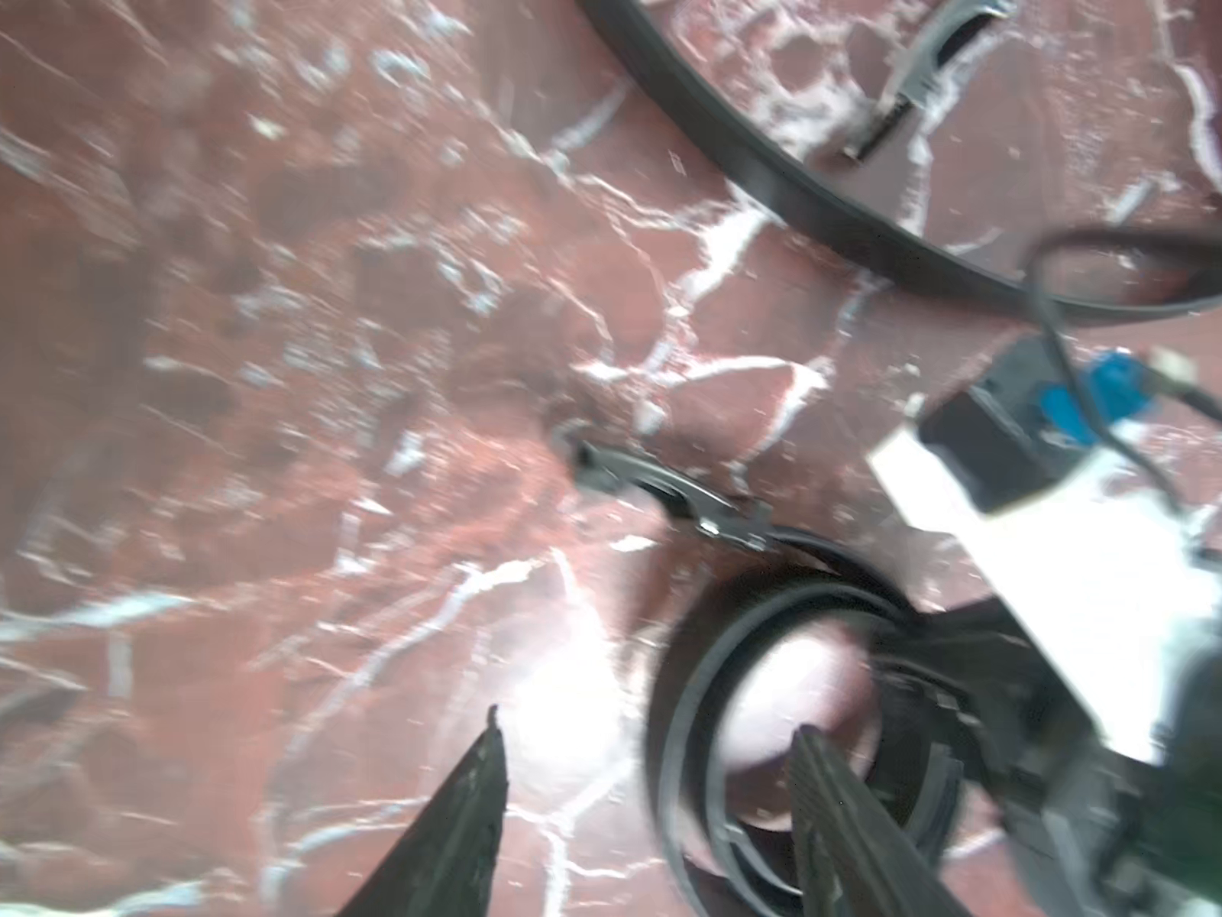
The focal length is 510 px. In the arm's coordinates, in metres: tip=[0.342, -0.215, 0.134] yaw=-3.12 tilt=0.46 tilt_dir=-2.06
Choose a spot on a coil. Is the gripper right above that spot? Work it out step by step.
Coil: at (710, 715)
Going straight down, the gripper lands at: (581, 566)
Offset right in the image ~ 0.042 m
Offset up in the image ~ -0.044 m
Image right, in the arm's axes = (cos(yaw), sin(yaw)) = (cos(-3.12), sin(-3.12)) = (-1.000, -0.022)
Image up, in the arm's axes = (-sin(yaw), cos(yaw)) = (0.022, -1.000)
Move = offset right * image right + offset up * image up = 0.042 * (-1.000, -0.022) + (-0.044) * (0.022, -1.000) = (-0.043, 0.043) m
Goal = tip + move = (0.342, -0.215) + (-0.043, 0.043) = (0.299, -0.172) m
Distance to move = sqrt((-0.043)**2 + 0.043**2) = 0.061 m
Lined up (within 0.02 m)? 0.061 >= 0.02, so no
